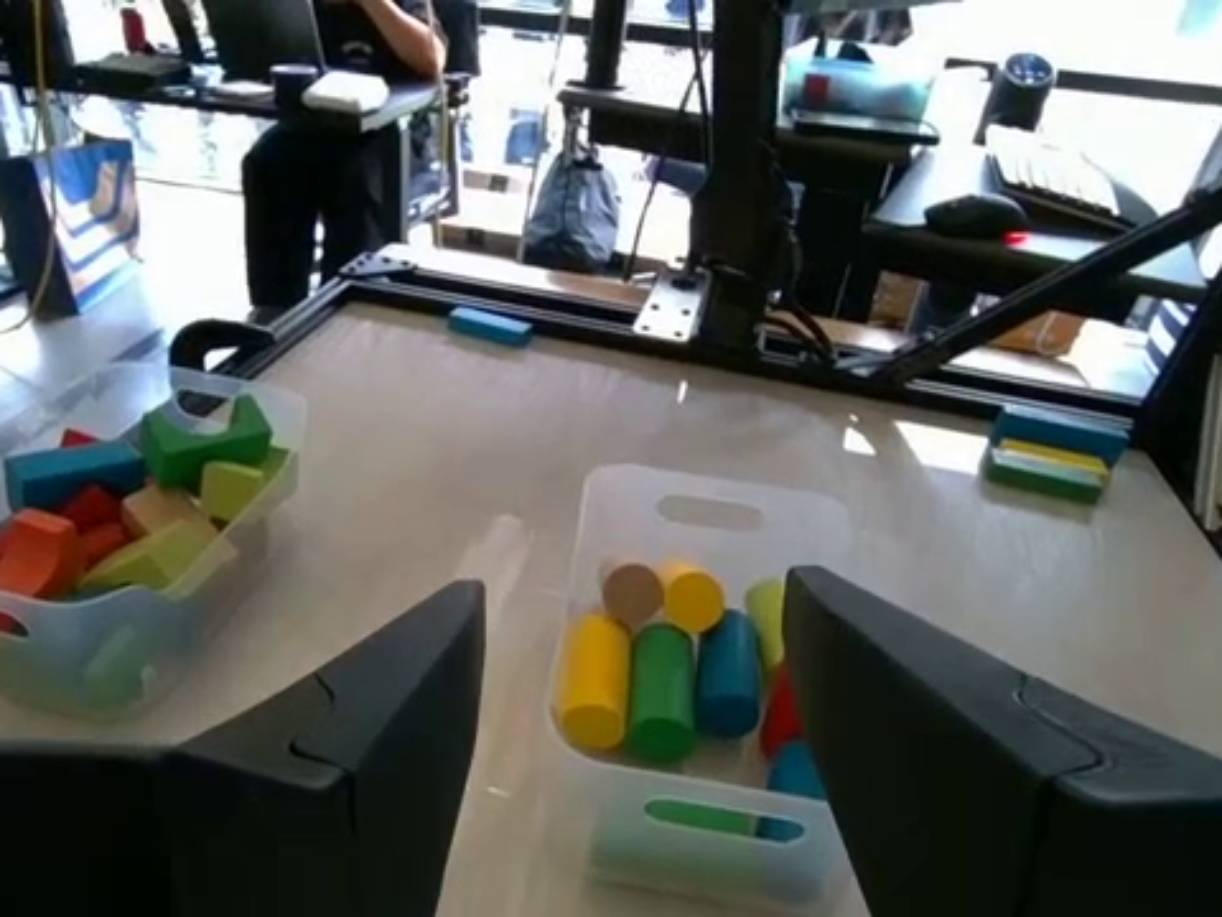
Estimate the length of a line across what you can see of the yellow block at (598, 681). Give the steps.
Physical size ≈ 3.2 cm
Edge pixels: (559, 679), (628, 683)
Size in pixels = √((628 - 559)² + (683 - 679)²) = 69 px
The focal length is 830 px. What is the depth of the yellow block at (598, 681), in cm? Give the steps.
Depth = focal length × physical size / size in pixels = 830 × 3.2 / 69 = 38.5 cm
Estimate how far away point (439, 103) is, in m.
2.427
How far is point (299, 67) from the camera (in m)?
2.020
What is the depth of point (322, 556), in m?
0.489
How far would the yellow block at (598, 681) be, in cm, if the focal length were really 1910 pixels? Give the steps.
Depth = focal length × physical size / size in pixels = 1910 × 3.2 / 69 = 88.6 cm
